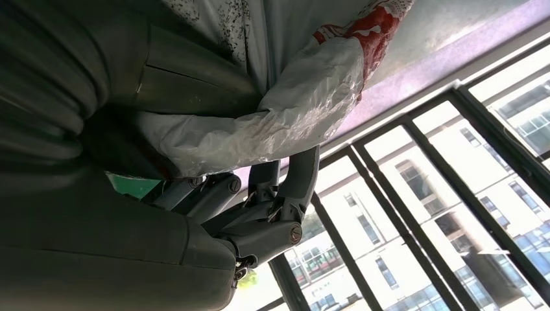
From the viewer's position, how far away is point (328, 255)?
2859 mm

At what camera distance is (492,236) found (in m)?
2.58

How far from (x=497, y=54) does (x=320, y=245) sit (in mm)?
2722

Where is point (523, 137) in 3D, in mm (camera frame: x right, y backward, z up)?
(2621, -2912, 233)

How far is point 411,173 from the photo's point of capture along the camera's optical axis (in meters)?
2.95

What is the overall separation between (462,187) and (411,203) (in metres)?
0.51

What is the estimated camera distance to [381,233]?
110.30 inches

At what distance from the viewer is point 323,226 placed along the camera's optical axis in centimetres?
296.1

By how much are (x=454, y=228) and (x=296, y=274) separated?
160.8 centimetres

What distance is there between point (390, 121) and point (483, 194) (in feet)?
3.78

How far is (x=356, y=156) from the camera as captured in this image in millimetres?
3048

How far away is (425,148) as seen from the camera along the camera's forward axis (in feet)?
9.78

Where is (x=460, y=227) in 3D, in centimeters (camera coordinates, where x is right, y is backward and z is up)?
(179.0, -267.4, -66.4)

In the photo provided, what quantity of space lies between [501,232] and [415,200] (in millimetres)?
761

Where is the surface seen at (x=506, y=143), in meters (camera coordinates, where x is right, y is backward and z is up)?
(2.333, -2.787, 0.158)

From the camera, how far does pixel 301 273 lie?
2.86m

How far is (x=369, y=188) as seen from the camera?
9.719ft

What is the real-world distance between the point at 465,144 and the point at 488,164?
29.7 cm
